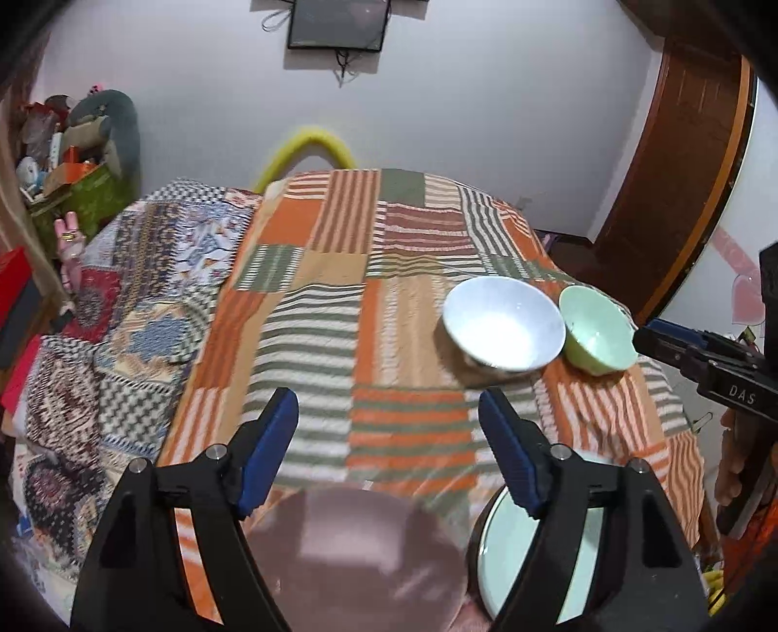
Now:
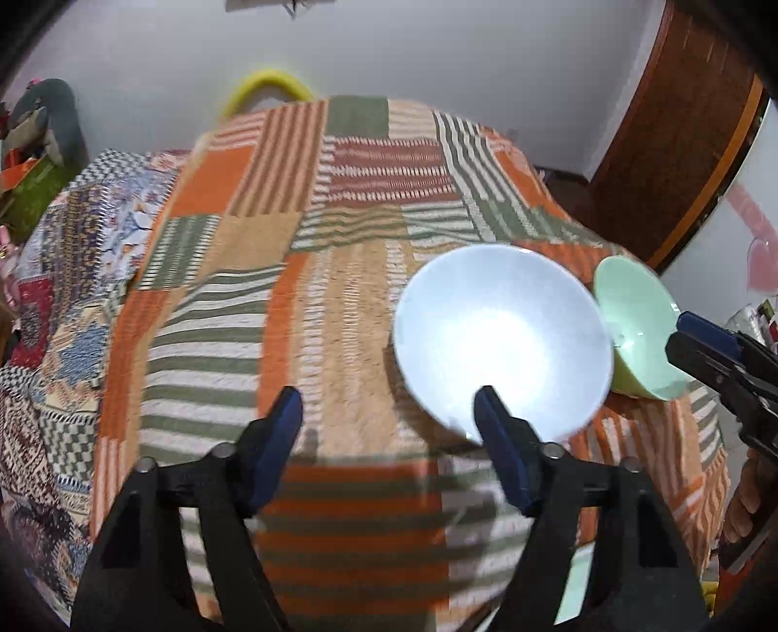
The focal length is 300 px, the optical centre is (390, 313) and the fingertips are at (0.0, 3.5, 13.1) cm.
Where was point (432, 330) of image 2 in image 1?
[463, 322]
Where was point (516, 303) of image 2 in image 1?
[510, 310]
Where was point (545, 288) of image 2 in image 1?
[527, 301]
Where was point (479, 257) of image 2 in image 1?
[489, 283]
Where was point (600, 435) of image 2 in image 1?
[568, 392]
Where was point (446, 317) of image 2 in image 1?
[470, 315]
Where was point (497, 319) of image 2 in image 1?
[500, 318]
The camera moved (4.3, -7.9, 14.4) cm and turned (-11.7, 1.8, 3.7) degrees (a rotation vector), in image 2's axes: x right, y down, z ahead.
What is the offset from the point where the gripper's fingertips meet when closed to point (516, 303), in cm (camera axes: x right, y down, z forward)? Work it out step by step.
Same point in image 1: (510, 310)
Lens distortion: small
Without the rotation = (510, 310) rotated by (11.7, -1.8, -3.7) degrees = (500, 241)
Shift in y = 241 − 303 = -62 px
Pixels from centre = 241 − 313 = -72 px
Depth = (focal length × move down − pixels from centre × move ahead) / shift = (300 × (-7.9) − (-72) × 14.4) / (-62) = (-2370 − (-1036.8)) / (-62) = -1333.2 / (-62) = 21.5 cm
Right of the camera ≈ 9.6 cm
Down from the camera ≈ -0.8 cm
From the fingertips = (right, down, depth) − fingertips = (9.6, -0.8, 21.5) − (0.0, 3.5, 13.1) = (9.6, -4.3, 8.4) cm
Would closing now pinch that exact spot? no
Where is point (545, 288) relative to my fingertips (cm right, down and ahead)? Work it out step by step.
Same point in image 1: (527, 301)
Lens distortion: large, but it mostly cancels out here
Without the rotation = (527, 301) rotated by (11.7, -1.8, -3.7) degrees = (517, 230)
Shift in y = 230 − 288 = -58 px
Pixels from centre = 230 − 313 = -83 px
Depth = (focal length × move down − pixels from centre × move ahead) / shift = (300 × (-7.9) − (-83) × 14.4) / (-58) = (-2370 − (-1195.2)) / (-58) = -1174.8 / (-58) = 20.3 cm
Right of the camera ≈ 11.6 cm
Down from the camera ≈ -1.9 cm
From the fingertips = (right, down, depth) − fingertips = (11.6, -1.9, 20.3) − (0.0, 3.5, 13.1) = (11.6, -5.4, 7.2) cm
Would closing now pinch that exact spot? no
